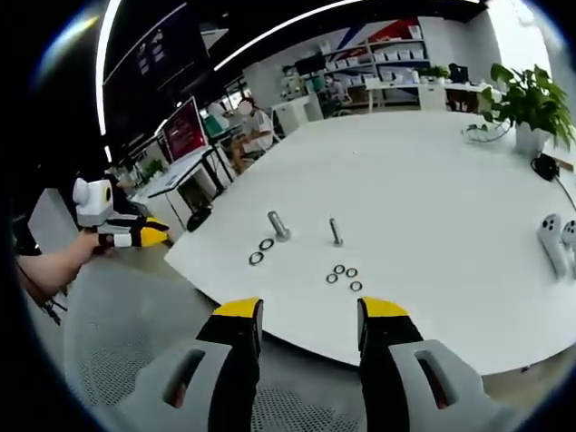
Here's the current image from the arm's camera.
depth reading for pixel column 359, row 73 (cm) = 394.2
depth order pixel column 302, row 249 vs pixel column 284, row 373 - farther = pixel column 302, row 249
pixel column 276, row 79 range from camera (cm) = 470.3
